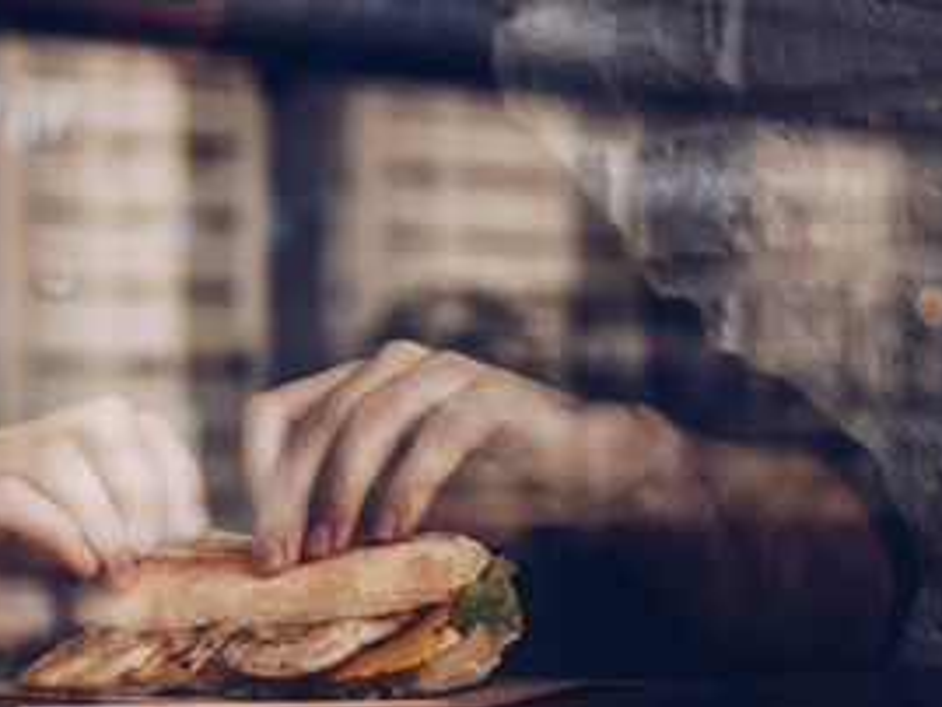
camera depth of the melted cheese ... 102.3 cm.
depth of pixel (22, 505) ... 109.2 cm.
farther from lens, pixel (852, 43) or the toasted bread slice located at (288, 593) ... Pixel (852, 43).
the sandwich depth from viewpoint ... 105.1 cm.
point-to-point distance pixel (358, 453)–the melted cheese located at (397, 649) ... 12.1 cm.
